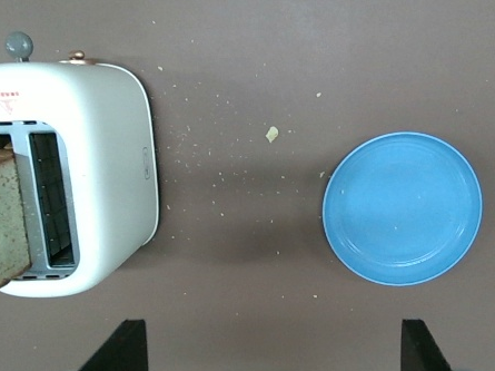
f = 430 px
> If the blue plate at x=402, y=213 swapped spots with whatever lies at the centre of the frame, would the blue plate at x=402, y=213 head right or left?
Left.
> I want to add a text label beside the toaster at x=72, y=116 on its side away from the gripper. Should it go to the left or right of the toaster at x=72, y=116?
Left.
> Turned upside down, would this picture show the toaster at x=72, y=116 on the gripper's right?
Yes.
